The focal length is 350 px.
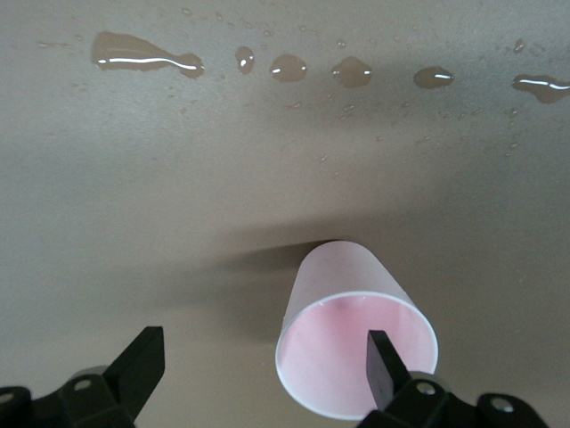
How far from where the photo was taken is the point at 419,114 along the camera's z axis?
20.7cm

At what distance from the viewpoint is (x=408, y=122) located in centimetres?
20.9

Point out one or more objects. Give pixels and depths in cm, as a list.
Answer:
- cup (344, 277): 17.2 cm

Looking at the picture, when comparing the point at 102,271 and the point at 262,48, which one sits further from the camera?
the point at 102,271

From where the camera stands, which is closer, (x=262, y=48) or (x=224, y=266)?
(x=262, y=48)

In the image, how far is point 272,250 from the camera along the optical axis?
0.784ft

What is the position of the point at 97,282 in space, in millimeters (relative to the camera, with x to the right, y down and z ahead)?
(-139, 47, 250)

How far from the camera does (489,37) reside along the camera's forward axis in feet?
0.631

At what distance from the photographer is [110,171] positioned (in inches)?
8.77

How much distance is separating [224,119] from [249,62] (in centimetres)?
3.6

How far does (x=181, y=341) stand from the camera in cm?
26.6

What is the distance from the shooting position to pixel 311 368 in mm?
200

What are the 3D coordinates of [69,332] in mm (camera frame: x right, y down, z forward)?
(-170, 89, 265)

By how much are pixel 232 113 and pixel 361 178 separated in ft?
0.294

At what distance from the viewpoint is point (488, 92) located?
202 millimetres

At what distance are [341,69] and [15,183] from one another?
8.75 inches

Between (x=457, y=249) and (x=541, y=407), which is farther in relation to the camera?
(x=541, y=407)

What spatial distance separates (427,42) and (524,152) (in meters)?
0.092
